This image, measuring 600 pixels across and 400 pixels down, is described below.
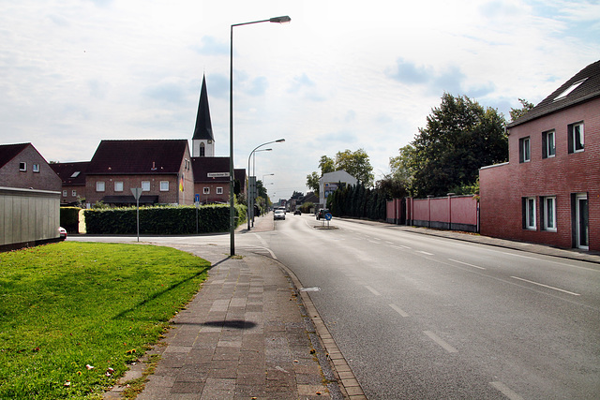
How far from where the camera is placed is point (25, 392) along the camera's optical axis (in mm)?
3498

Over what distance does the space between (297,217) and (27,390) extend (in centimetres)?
7631

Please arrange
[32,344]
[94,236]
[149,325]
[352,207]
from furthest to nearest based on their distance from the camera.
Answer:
[352,207] → [94,236] → [149,325] → [32,344]

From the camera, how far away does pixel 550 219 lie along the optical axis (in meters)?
20.0

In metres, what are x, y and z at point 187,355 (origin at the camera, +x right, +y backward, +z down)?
(-1.24, -4.77, 1.70)

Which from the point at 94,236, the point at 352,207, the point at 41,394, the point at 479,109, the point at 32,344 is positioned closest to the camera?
the point at 41,394

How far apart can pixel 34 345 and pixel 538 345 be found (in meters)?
5.79

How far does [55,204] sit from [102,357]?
12839 mm

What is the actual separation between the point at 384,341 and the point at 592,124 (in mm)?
16194

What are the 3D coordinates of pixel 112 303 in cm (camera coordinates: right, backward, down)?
(-290, -672, 160)

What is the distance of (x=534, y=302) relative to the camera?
7.69 metres

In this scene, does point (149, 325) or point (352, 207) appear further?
point (352, 207)

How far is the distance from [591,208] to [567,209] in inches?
53.1

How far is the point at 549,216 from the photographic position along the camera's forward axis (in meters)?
20.1

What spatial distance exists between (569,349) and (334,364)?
111 inches

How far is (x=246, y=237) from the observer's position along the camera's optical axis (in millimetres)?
28016

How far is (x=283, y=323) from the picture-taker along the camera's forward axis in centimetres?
626

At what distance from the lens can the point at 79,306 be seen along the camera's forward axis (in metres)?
6.49

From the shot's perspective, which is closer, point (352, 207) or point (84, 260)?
point (84, 260)

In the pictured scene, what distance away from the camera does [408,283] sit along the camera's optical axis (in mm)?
9758

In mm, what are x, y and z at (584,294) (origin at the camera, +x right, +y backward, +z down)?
(5463, -8375, 1818)

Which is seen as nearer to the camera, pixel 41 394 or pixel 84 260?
pixel 41 394

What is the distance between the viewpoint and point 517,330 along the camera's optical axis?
593 cm
